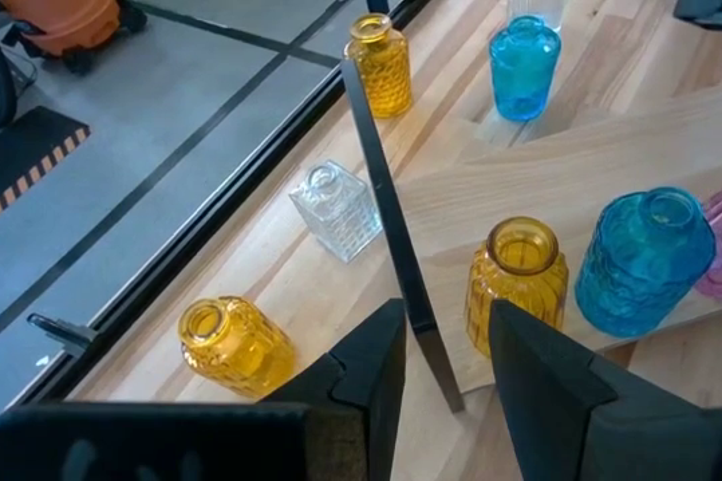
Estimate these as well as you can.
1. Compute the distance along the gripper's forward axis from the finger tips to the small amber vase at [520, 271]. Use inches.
Around 4.0 inches forward.
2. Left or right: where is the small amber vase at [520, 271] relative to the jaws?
That's right.
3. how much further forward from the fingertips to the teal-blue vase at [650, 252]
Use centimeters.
Something like 11.9 centimeters.
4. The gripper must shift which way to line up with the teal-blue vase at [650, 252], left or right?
Pretty sure it's right.
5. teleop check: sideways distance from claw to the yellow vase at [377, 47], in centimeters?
Something like 5.0 centimeters to the left.
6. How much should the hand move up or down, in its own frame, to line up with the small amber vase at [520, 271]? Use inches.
Move 1.2 inches down.
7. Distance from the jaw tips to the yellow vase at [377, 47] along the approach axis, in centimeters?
Roughly 39.4 centimeters.
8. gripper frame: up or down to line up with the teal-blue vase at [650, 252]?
It's down in the gripper's frame.
